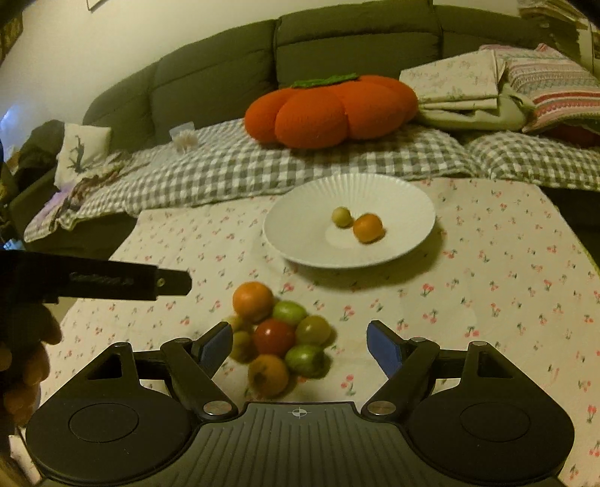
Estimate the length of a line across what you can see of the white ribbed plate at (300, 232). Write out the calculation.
True size: about 20.8 cm
Opposite edges: (264, 226), (436, 216)
Size in pixels = sqrt((436 - 264)^2 + (226 - 216)^2) = 172 px
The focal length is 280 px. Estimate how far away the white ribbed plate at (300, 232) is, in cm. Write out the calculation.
Depth = focal length * true size / size in pixels = 280 * 20.8 / 172 = 33.9 cm
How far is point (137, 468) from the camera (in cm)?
3.3
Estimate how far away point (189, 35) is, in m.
0.895
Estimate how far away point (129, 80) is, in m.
0.967
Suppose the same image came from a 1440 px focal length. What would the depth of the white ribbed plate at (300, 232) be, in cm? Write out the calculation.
Depth = focal length * true size / size in pixels = 1440 * 20.8 / 172 = 174.1 cm
